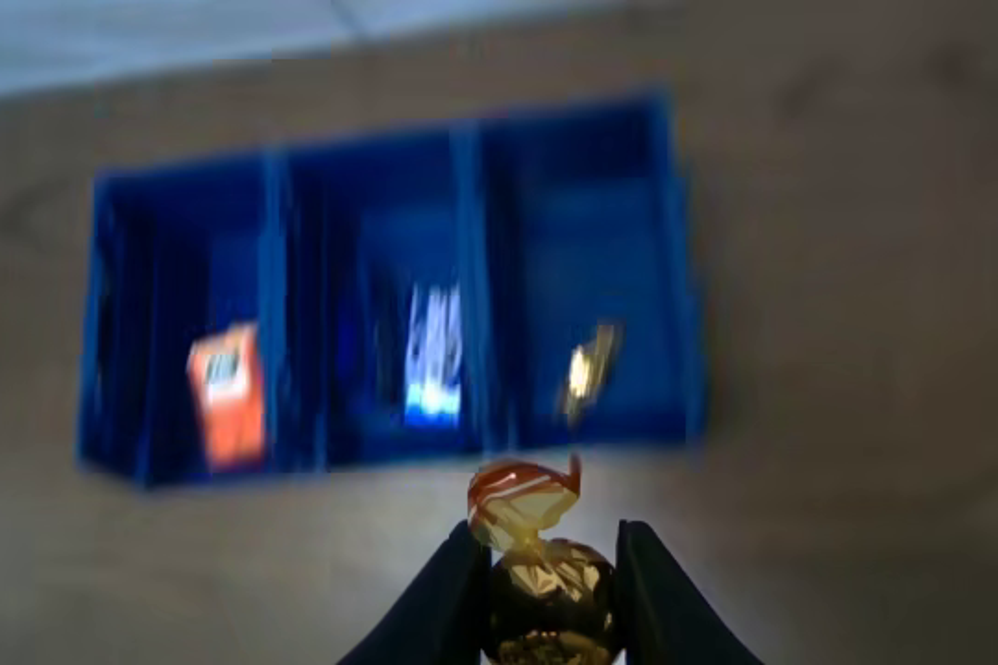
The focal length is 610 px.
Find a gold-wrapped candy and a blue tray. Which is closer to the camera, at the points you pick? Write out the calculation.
Gold-wrapped candy: pixel (553, 579), depth: about 8.4 cm
Blue tray: pixel (520, 205), depth: about 36.0 cm
Depths: 8.4 < 36.0
Answer: gold-wrapped candy
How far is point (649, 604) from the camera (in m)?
0.070
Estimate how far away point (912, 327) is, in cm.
32.8
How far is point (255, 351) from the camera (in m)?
0.317
